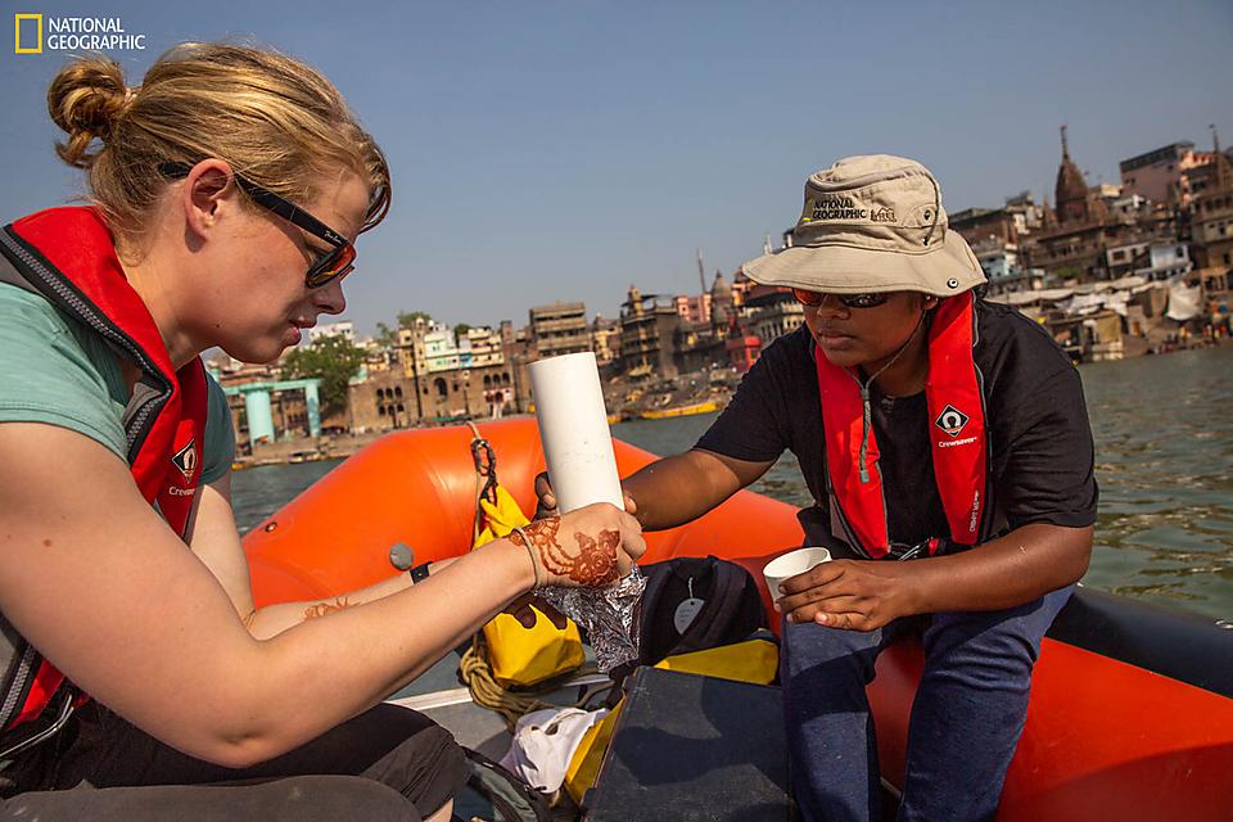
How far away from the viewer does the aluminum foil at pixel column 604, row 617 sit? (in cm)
About 140.8 cm
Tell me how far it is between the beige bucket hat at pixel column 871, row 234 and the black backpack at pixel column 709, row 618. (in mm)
About 845 mm
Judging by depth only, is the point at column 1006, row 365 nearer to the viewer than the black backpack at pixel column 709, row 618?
Yes
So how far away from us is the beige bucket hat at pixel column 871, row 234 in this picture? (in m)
About 1.500 m
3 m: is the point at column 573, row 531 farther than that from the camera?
No
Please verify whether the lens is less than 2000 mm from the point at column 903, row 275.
Yes
